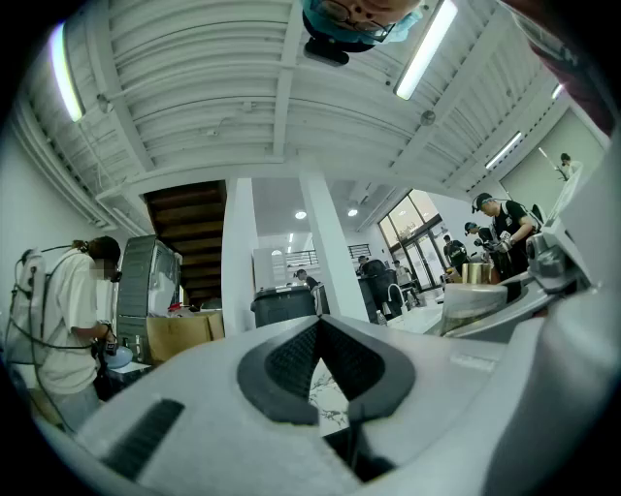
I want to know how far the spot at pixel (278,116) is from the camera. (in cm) 121.3
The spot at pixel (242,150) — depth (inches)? 55.4
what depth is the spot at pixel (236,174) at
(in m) 1.452
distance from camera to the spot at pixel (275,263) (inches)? 91.4
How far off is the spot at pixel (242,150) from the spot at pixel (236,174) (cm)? 29.5
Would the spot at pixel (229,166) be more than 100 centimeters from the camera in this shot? Yep
